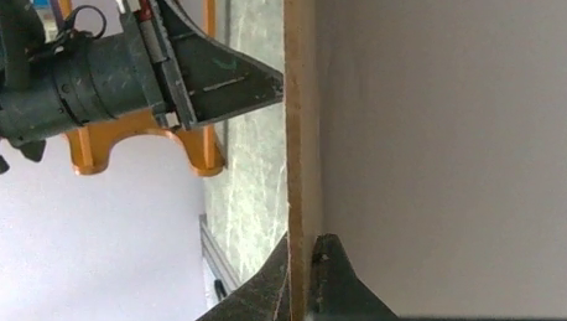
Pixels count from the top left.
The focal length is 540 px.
Along the viewing direction, how far away is pixel (276, 11)?
(A) 21.3 cm
(B) 14.6 cm
(C) 31.1 cm
(D) 45.3 cm
Answer: D
If you measured from the camera, would pixel (220, 34) or pixel (30, 208) be closer?
(A) pixel (220, 34)
(B) pixel (30, 208)
Answer: A
how far away is pixel (139, 40) from the camera in this shot
(A) 36.9 cm
(B) 25.5 cm
Answer: A
Depth to pixel (12, 8), please.
(A) 14.7 cm
(B) 35.5 cm
(C) 22.9 cm
Answer: B
Next: pixel (227, 0) or pixel (164, 295), which is closer to the camera?
(A) pixel (227, 0)
(B) pixel (164, 295)
Answer: A
What is the direct line distance between pixel (276, 11) and pixel (12, 8)?
(A) 19.3 cm
(B) 33.7 cm
(C) 58.8 cm
Answer: A
Could you work out the distance between pixel (139, 40) and pixel (30, 208)?
(A) 26.6 cm
(B) 52.4 cm
Answer: B
Estimate the distance that separates pixel (164, 295) and pixel (220, 34).
(A) 86.7 cm
(B) 49.9 cm
Answer: B
